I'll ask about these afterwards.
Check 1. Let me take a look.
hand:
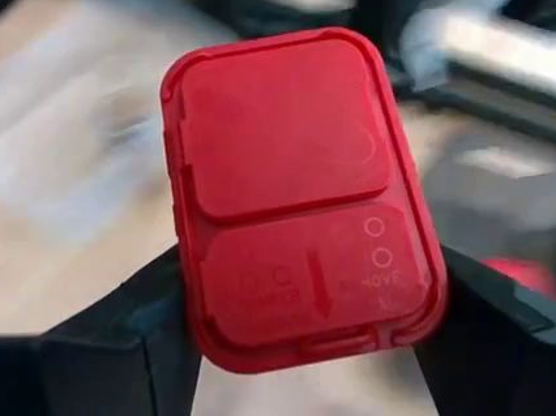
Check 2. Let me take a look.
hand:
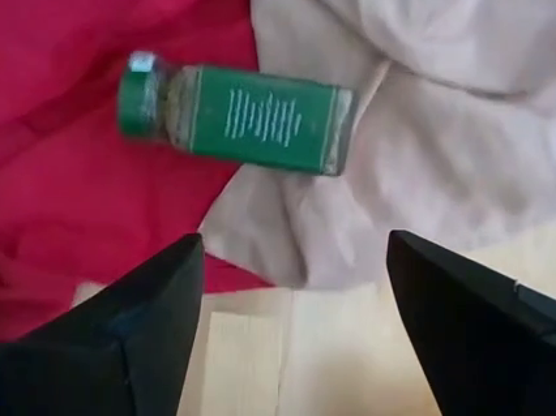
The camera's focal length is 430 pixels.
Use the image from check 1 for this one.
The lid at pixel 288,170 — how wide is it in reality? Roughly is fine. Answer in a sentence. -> From the image, the width of the lid at pixel 288,170 is estimated at 5 cm.
